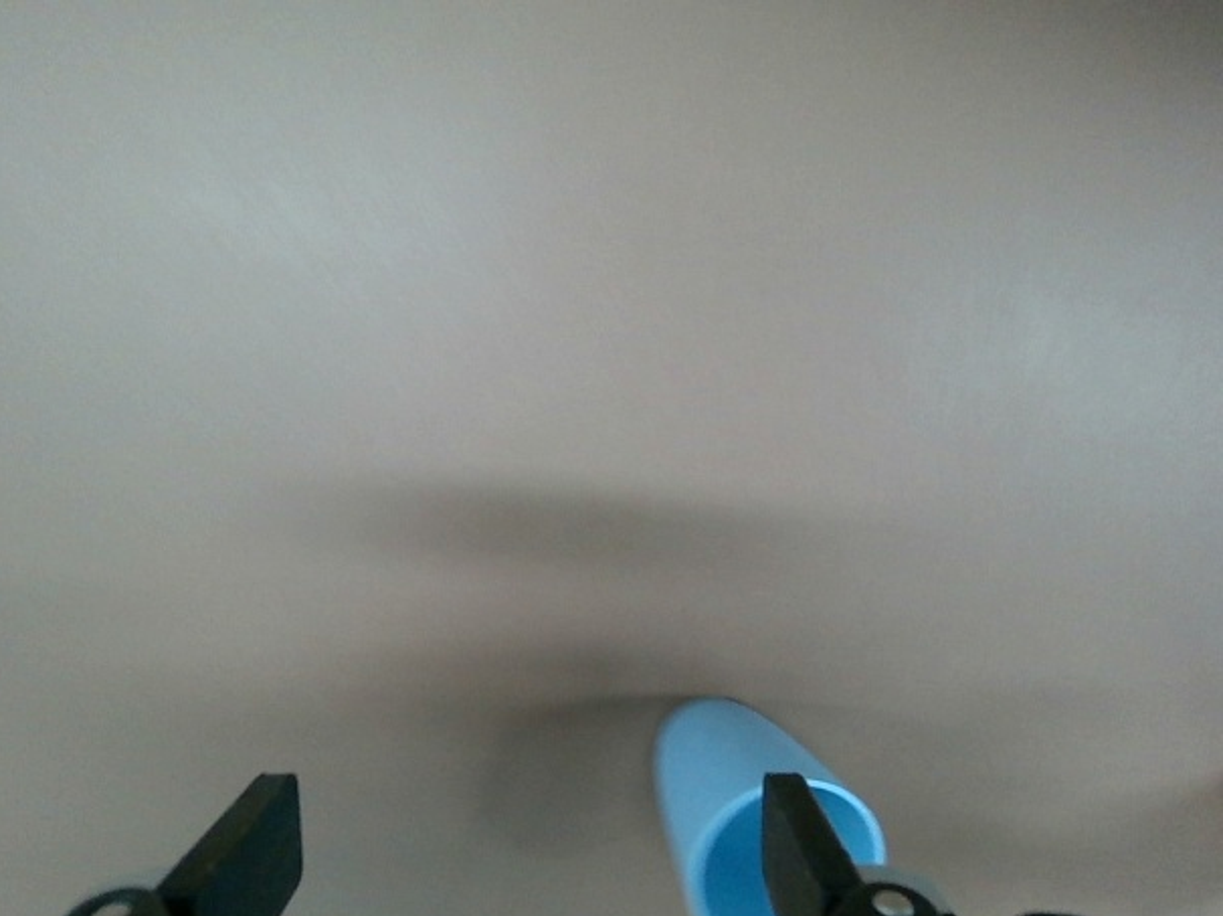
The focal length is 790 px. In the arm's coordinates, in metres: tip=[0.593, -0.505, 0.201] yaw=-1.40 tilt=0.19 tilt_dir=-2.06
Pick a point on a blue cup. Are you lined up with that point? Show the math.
Blue cup: pixel (718, 749)
Where the gripper would land: (492, 540)
Offset right in the picture ≈ 0.089 m
Offset up in the picture ≈ -0.079 m
Picture right, in the arm's axes = (cos(yaw), sin(yaw)) = (cos(-1.40), sin(-1.40)) = (0.170, -0.985)
Picture up, in the arm's axes = (-sin(yaw), cos(yaw)) = (0.985, 0.170)
Move = offset right × picture right + offset up × picture up = 0.089 × (0.170, -0.985) + (-0.079) × (0.985, 0.170) = (-0.063, -0.101) m
Goal = tip + move = (0.593, -0.505) + (-0.063, -0.101) = (0.530, -0.606) m
Length of the move = √((-0.063)² + (-0.101)²) = 0.119 m
Lined up (within 0.02 m)? 0.119 ≥ 0.02, so no
